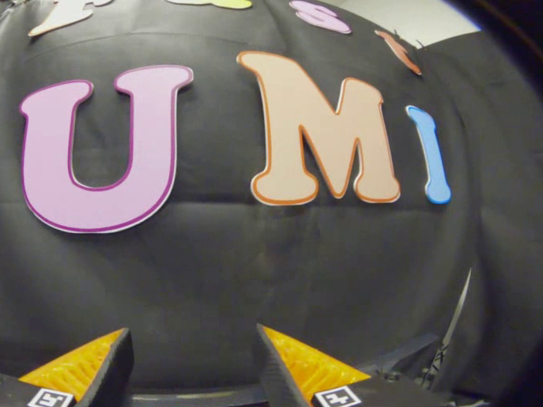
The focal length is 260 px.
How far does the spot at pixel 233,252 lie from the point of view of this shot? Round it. 0.34 m.
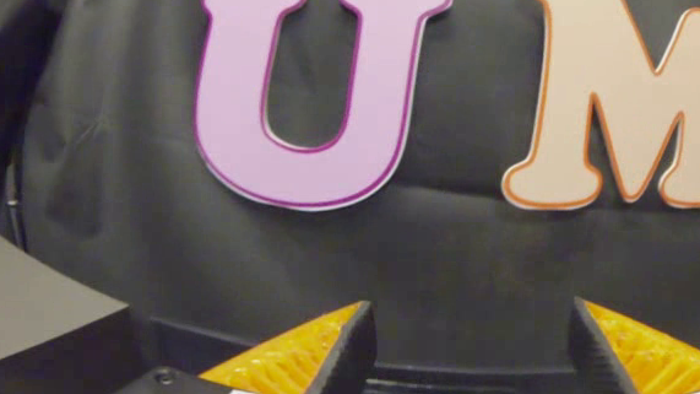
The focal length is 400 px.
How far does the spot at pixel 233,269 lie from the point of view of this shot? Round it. 0.49 m.
